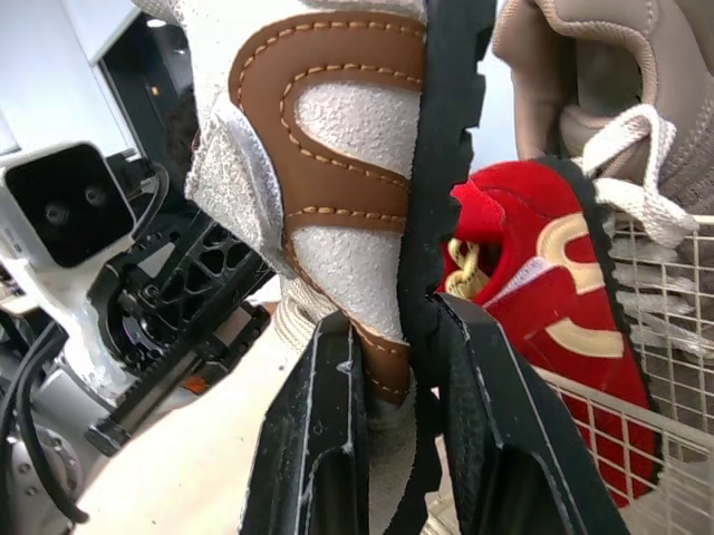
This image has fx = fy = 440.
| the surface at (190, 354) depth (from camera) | 14 cm |
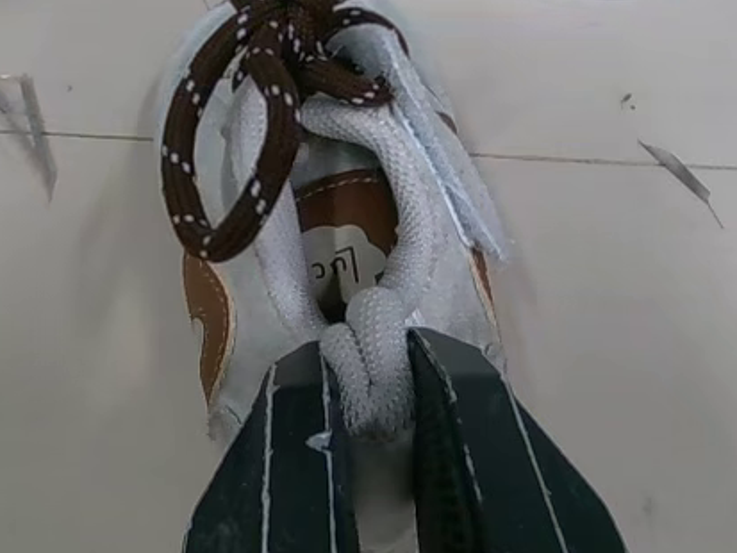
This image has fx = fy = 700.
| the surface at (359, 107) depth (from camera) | 12 cm |
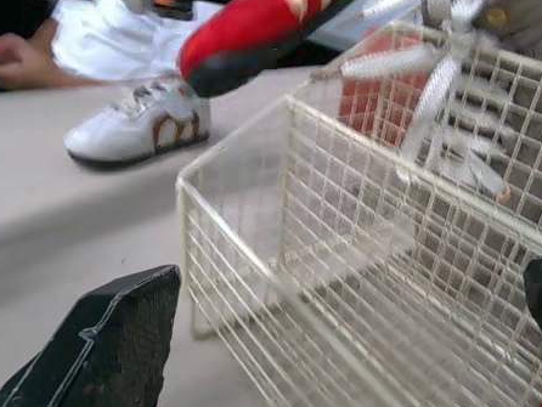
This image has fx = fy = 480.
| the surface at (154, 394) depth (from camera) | 9 cm |
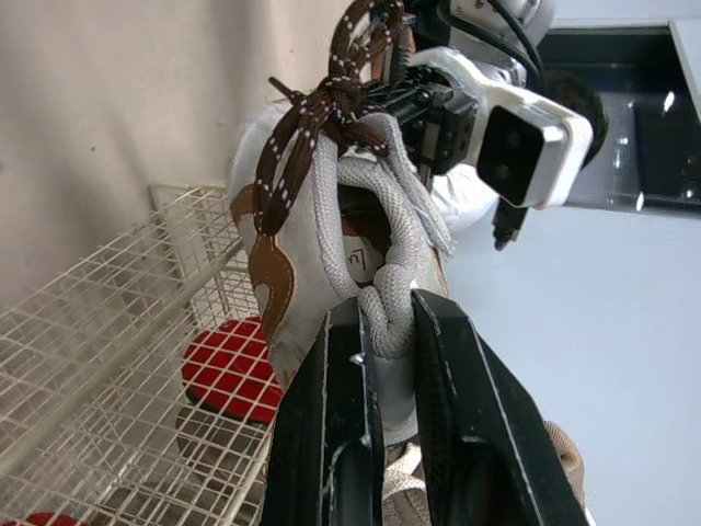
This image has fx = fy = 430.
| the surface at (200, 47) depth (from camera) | 30 cm |
